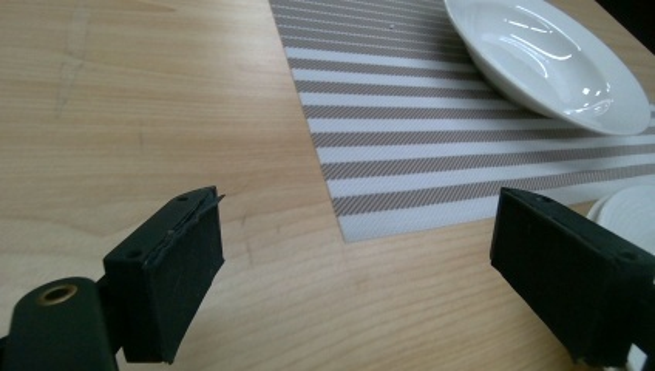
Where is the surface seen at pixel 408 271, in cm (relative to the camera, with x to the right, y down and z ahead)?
(4.2, 4.4, 17.3)

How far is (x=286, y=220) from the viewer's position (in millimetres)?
166

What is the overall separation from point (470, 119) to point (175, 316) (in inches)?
9.95

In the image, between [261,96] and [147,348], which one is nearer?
[147,348]

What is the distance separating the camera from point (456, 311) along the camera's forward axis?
0.169m

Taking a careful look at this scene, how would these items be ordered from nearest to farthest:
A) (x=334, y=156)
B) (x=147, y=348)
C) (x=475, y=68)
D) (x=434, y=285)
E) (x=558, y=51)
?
(x=147, y=348) < (x=434, y=285) < (x=334, y=156) < (x=475, y=68) < (x=558, y=51)

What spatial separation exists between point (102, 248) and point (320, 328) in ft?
0.313

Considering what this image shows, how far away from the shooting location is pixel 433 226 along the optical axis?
193mm

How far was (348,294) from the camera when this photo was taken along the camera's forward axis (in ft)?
0.512

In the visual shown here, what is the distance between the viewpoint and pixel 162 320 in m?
0.065

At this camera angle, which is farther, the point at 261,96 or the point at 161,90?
the point at 261,96

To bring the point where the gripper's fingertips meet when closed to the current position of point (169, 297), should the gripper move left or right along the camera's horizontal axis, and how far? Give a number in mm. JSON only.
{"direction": "left", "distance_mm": 41}

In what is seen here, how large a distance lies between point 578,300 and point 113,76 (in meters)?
0.215

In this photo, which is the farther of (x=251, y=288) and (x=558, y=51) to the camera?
(x=558, y=51)

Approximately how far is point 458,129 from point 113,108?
0.726ft

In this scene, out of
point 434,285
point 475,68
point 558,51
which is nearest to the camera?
point 434,285

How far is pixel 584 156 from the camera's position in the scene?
11.35 inches

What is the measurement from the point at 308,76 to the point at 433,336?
0.173 meters

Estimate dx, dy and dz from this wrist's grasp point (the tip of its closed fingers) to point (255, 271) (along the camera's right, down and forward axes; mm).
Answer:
(-41, 30, 35)

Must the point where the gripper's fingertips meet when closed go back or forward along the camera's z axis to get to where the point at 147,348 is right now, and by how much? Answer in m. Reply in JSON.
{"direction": "back", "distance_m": 0.049}

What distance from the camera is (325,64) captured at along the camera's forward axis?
0.241 m

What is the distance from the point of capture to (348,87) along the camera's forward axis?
235mm

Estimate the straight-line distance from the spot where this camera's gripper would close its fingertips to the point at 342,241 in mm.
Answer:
60

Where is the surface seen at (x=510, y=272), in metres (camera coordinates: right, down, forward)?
(0.046, 0.022, 0.084)

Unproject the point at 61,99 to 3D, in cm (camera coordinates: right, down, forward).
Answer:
(-13.0, -4.2, 16.2)

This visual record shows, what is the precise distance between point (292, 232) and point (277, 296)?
0.102ft

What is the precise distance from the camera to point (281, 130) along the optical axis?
0.640 feet
